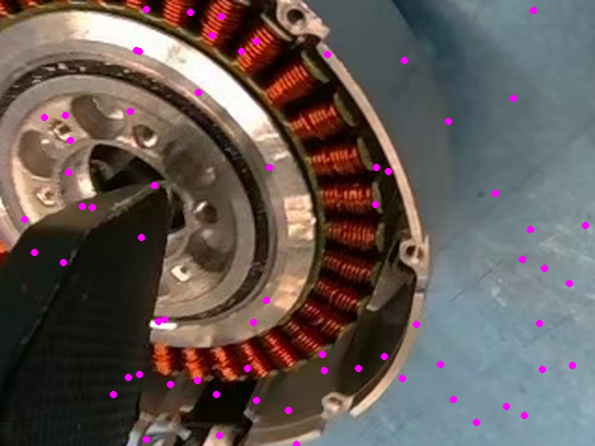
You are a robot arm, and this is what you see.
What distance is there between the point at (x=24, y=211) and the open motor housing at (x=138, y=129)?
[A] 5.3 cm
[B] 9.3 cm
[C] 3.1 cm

[C]

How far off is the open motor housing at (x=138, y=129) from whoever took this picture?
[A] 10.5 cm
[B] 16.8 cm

[A]

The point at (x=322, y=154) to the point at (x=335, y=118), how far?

0.7 cm

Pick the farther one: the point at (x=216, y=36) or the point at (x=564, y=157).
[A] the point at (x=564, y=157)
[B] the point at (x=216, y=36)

[A]

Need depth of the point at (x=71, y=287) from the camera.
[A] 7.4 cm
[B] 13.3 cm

[A]

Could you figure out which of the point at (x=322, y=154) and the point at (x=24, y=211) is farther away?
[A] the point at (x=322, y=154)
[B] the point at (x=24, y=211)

[B]

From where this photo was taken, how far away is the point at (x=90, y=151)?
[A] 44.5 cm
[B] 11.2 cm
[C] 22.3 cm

[B]

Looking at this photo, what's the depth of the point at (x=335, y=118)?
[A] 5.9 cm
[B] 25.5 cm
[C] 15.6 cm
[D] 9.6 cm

[D]

